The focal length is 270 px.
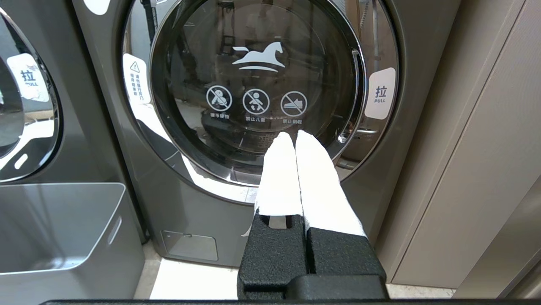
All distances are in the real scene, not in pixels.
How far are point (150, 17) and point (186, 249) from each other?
64.1 centimetres

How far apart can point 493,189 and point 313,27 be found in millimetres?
515

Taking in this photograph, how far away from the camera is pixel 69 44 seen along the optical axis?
55.6 centimetres

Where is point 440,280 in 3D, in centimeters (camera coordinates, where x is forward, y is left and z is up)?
(77.6, -48.8, -35.9)

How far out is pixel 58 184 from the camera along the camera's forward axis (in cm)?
72.1

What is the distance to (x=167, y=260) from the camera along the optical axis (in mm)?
879

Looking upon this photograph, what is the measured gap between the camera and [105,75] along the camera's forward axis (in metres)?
0.550

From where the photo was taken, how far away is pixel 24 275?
52.2cm

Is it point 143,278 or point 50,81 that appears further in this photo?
point 143,278

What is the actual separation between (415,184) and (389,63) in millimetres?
306

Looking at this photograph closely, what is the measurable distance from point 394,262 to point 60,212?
95.9 cm

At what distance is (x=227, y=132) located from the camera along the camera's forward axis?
59.0 centimetres

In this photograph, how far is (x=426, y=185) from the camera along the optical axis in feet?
2.030

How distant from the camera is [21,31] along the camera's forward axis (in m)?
0.525

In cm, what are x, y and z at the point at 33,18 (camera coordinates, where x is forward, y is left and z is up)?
(51.4, 44.8, 25.7)

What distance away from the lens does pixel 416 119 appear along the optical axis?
56.5 cm

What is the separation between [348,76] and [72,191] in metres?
0.758

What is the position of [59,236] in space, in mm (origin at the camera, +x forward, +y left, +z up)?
(818, 635, -246)

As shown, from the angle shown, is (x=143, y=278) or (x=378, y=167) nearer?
(x=378, y=167)

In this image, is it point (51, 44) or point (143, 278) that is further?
point (143, 278)

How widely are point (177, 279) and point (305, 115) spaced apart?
0.637 meters
